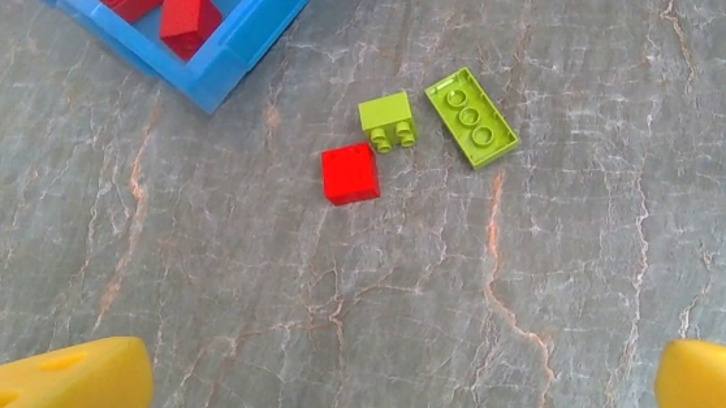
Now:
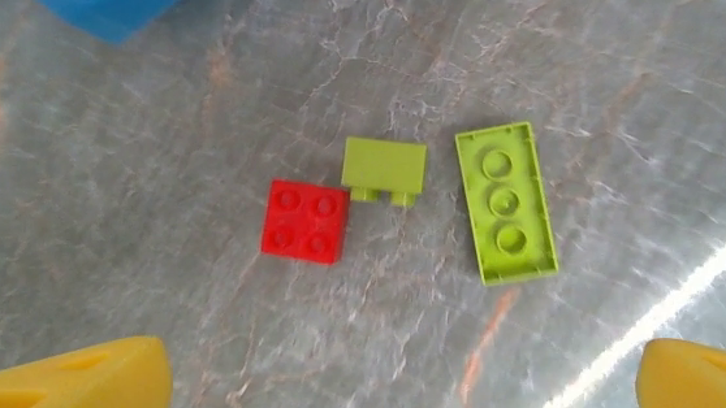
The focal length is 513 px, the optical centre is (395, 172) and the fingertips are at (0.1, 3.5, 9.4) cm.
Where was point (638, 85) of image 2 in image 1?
[526, 32]
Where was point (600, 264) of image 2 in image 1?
[549, 136]
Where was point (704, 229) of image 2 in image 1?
[606, 92]
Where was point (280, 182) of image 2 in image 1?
[326, 152]
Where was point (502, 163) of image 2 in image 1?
[460, 96]
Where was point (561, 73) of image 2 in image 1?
[478, 43]
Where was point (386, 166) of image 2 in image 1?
[386, 112]
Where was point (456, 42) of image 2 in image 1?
[410, 50]
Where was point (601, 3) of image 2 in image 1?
[487, 1]
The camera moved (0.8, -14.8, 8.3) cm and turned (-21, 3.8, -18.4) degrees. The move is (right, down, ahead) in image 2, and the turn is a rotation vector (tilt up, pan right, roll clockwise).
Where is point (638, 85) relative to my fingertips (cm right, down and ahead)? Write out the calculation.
Match in image 1: (526, 32)
Lens distortion: small
Without the rotation = (526, 32) rotated by (21, -3.8, 18.4) degrees = (586, -139)
Disparity in y = -139 - 85 = -224 px
Pixels from centre = -139 - 172 = -311 px
Depth = (focal length * move down - pixels from centre * move ahead) / disparity = (513 * (-14.8) - (-311) * 8.3) / (-224) = (-7592.4 - (-2581.3)) / (-224) = -5011.1 / (-224) = 22.4 cm
Right of the camera = (x - centre x) * depth / focal length = (638 - 395) * 22.4 / 513 = 10.6 cm
Down from the camera = (y - centre y) * depth / focal length = (85 - 172) * 22.4 / 513 = -3.8 cm
Offset = (right, down, depth) - fingertips = (10.6, -3.8, 22.4) - (0.1, 3.5, 9.4) = (10.5, -7.3, 13.0) cm
Would closing now pinch that exact spot? no
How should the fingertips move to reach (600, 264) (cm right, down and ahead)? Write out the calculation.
Match in image 1: (549, 136)
Lens distortion: small
Without the rotation = (549, 136) rotated by (21, -3.8, 18.4) degrees = (558, -10)
Disparity in y = -10 - 264 = -274 px
Pixels from centre = -10 - 172 = -182 px
Depth = (focal length * move down - pixels from centre * move ahead) / disparity = (513 * (-14.8) - (-182) * 8.3) / (-274) = (-7592.4 - (-1510.6)) / (-274) = -6081.8 / (-274) = 22.2 cm
Right of the camera = (x - centre x) * depth / focal length = (600 - 395) * 22.2 / 513 = 8.9 cm
Down from the camera = (y - centre y) * depth / focal length = (264 - 172) * 22.2 / 513 = 4.0 cm
Offset = (right, down, depth) - fingertips = (8.9, 4.0, 22.2) - (0.1, 3.5, 9.4) = (8.8, 0.5, 12.8) cm
Would closing now pinch that exact spot? no
